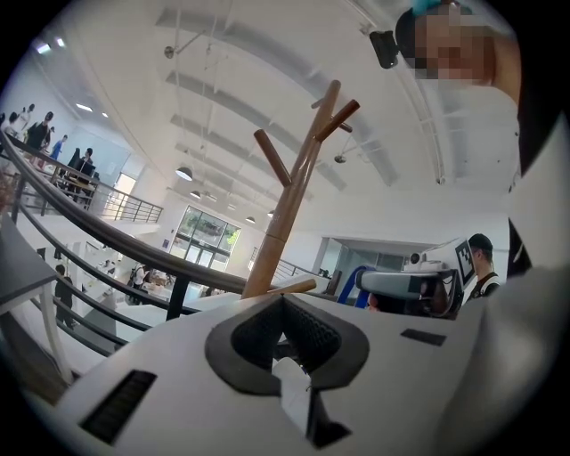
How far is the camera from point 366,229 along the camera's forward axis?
3229mm

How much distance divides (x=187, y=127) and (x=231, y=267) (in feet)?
18.81

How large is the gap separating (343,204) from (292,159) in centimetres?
206.0

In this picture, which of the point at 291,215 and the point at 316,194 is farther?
the point at 316,194

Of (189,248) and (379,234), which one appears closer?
(379,234)

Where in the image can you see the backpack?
(293, 393)

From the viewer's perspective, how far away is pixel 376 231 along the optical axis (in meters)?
3.02

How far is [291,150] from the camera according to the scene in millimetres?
3221

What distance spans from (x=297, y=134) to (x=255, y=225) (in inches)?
182.56

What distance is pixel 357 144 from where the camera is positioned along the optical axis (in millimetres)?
2156

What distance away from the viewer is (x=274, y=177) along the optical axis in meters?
4.44

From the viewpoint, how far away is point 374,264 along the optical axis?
167.31 inches

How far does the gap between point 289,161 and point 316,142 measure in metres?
3.89

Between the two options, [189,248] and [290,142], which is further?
[189,248]

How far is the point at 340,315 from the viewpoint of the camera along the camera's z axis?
6.6 centimetres

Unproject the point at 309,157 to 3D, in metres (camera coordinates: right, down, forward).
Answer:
(0.044, -0.116, 0.200)

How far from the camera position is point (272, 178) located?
451.1 centimetres

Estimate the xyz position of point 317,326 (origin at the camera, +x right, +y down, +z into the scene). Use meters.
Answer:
(0.020, 0.056, 0.066)

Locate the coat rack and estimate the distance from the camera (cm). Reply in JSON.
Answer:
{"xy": [287, 200], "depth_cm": 18.5}
